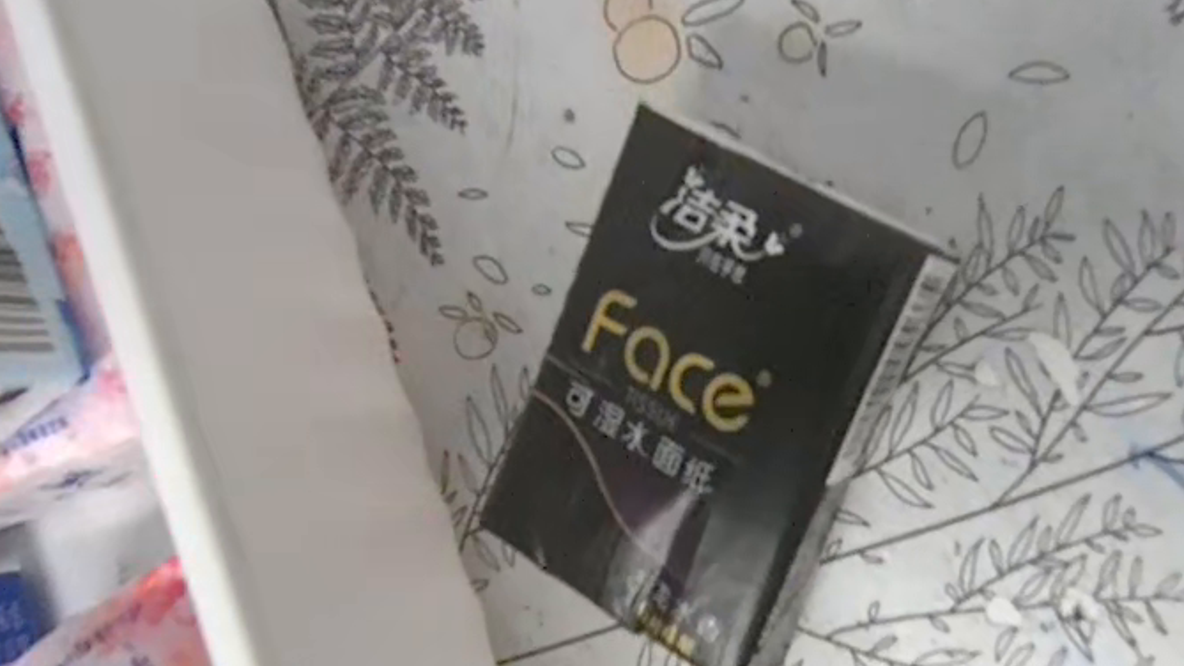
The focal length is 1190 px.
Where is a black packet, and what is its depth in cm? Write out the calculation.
Pixel: (756, 300)
Opposite edges: (607, 609), (801, 181)
Apparent span = √((801 − 607)² + (609 − 181)²) = 470 px
Physical span ≈ 6.1 cm
Depth = focal length × physical span / apparent span = 1190 × 6.1 / 470 = 15.4 cm
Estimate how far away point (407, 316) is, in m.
0.203
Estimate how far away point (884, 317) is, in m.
0.150
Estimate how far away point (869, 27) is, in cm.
17.2
